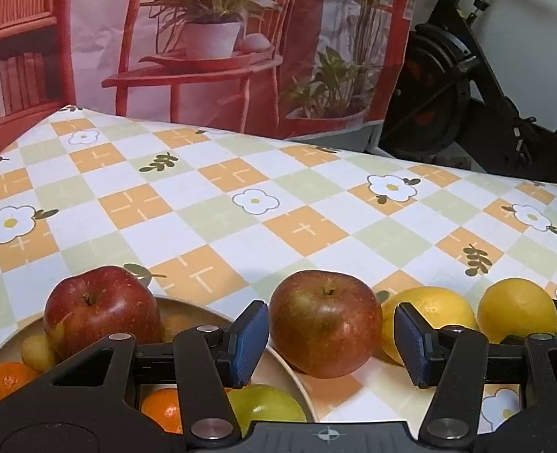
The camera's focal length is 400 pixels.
what depth is pixel (x=445, y=343) at Answer: Looks like 10.3 cm.
If you measured straight from pixel (x=315, y=111) to pixel (x=445, y=343) with a ruler, what would you get? Answer: About 108.4 cm.
What is the distance between the camera and pixel (x=156, y=27)? Answer: 70.6 cm.
How far is pixel (x=536, y=258) from me, looking through this camera? Answer: Somewhere near 34.5 cm.
Camera-to-pixel (x=148, y=23) range? Answer: Somewhere near 69.0 cm.
How much distance separates the camera from pixel (x=245, y=264)? Answer: Depth: 30.7 cm.
